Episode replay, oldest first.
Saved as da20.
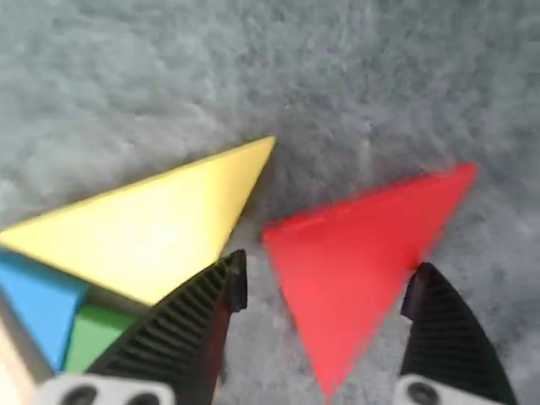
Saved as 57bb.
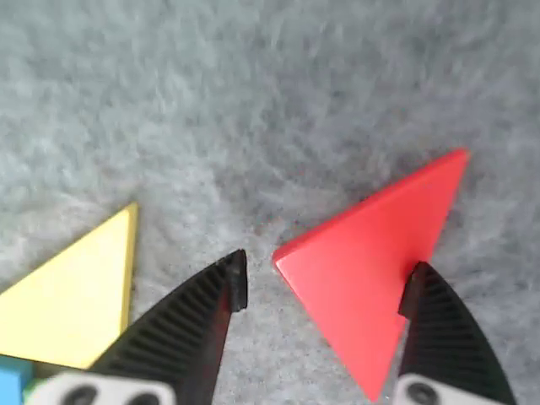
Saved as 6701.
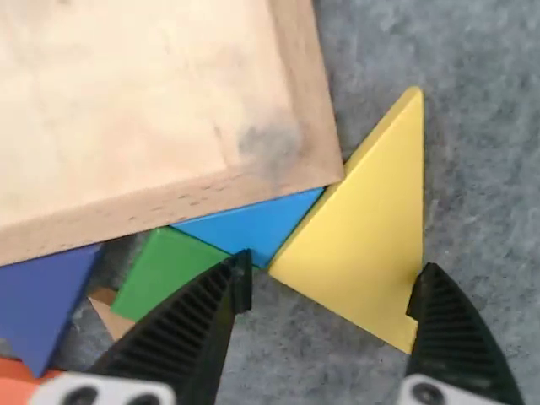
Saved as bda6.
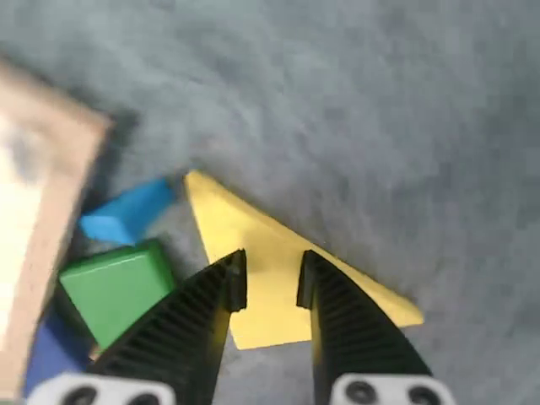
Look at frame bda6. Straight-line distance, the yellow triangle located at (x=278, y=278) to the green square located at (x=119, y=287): 5.5 cm.
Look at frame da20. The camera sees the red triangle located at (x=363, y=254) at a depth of 12.9 cm.
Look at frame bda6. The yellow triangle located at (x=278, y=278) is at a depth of 13.7 cm.
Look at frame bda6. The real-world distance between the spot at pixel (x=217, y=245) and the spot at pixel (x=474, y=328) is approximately 11.0 cm.
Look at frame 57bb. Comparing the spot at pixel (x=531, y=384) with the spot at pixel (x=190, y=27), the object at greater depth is the spot at pixel (x=531, y=384).
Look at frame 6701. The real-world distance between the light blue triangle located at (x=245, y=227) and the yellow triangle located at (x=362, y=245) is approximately 3.9 cm.
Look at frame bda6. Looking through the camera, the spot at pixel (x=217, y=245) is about 13.1 cm away.
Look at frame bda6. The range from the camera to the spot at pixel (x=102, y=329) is 13.8 cm.
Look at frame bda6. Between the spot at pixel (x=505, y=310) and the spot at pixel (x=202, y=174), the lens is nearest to the spot at pixel (x=202, y=174).
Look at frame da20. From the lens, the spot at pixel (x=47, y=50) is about 12.4 cm away.
